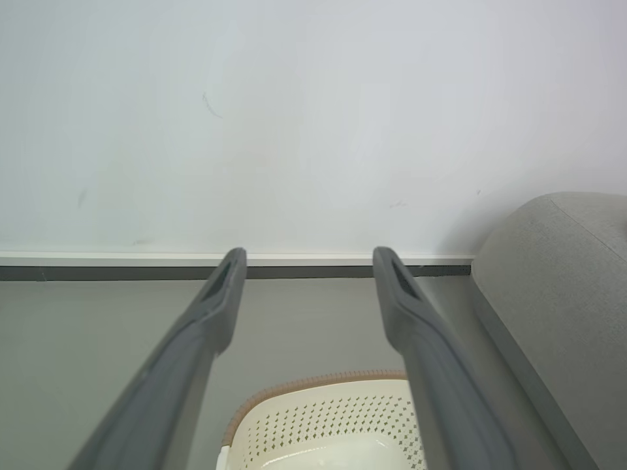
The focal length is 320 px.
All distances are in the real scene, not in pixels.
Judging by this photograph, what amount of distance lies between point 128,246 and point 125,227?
0.141ft

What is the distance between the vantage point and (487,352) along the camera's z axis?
64.4 centimetres

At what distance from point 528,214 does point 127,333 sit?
749 millimetres

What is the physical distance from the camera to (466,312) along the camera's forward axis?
2.375ft

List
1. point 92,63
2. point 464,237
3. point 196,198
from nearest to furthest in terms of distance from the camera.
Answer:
point 92,63, point 196,198, point 464,237

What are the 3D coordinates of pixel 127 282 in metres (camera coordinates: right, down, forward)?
(-0.366, 0.094, 0.612)

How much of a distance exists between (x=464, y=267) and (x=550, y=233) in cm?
27.6

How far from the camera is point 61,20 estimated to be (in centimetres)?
36.5

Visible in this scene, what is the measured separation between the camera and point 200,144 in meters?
0.49

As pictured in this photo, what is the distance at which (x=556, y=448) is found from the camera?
49.4 centimetres

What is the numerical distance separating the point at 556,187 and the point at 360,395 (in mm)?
662

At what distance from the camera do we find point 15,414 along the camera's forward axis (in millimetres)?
400

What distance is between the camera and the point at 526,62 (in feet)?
1.74

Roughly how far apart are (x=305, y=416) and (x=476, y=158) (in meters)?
0.56

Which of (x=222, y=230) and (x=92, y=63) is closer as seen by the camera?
(x=92, y=63)

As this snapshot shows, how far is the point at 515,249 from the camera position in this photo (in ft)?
1.91

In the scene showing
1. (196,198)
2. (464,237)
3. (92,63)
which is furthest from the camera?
(464,237)

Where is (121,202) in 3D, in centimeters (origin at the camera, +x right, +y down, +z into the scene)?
(-31.7, -5.3, 51.7)

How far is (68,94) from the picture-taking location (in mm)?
410

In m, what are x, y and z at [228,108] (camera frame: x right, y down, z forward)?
(-0.124, -0.186, 0.470)

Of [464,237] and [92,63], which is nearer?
[92,63]

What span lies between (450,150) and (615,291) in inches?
13.23
